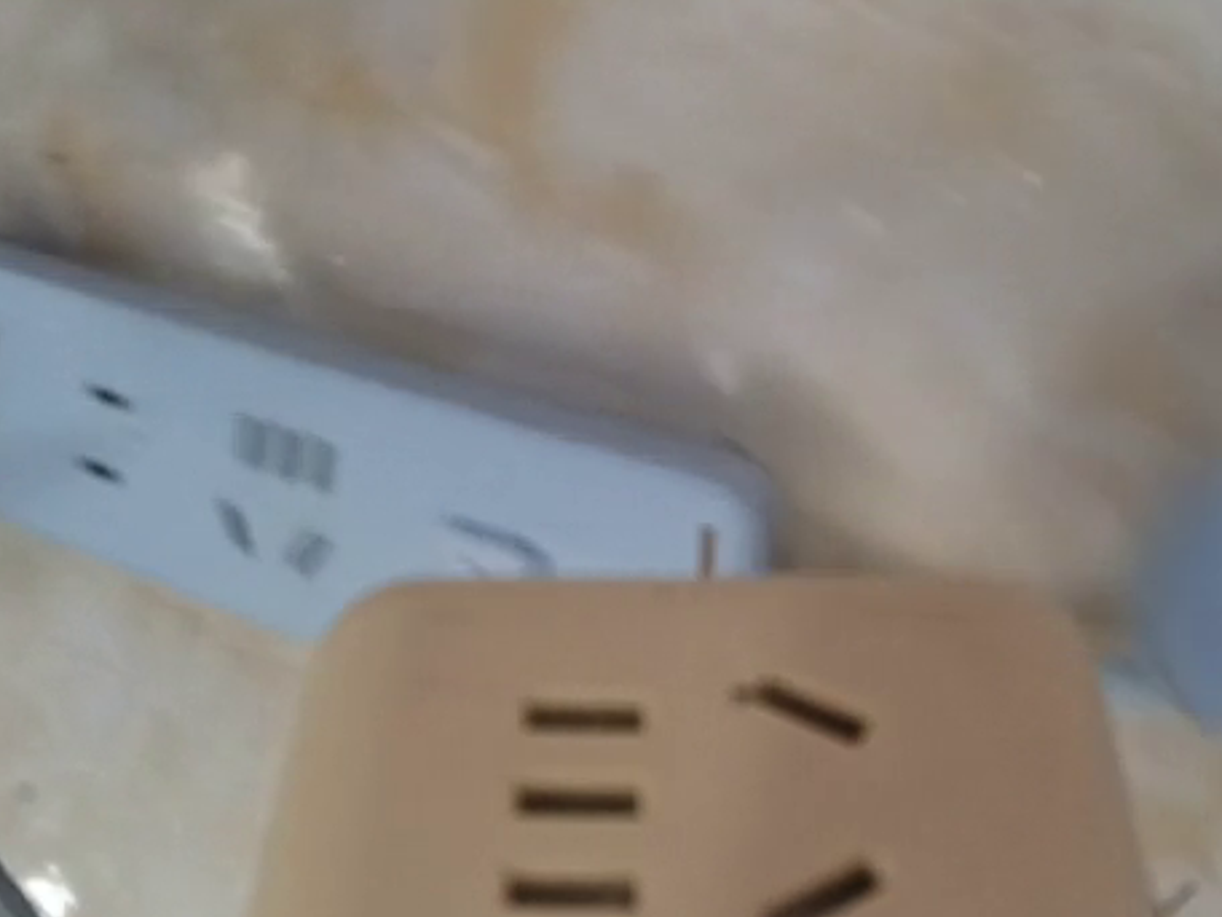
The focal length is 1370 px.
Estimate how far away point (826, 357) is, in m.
0.210
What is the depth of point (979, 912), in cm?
7.3
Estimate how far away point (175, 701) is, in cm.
25.2
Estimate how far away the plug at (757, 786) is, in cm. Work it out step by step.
Physical size ≈ 5.3 cm
Edges: (285, 786), (1121, 786)
Apparent size = 1121 − 285 = 836 px
Distance from the camera = focal length × physical size / apparent size = 1370 × 5.3 / 836 = 8.7 cm
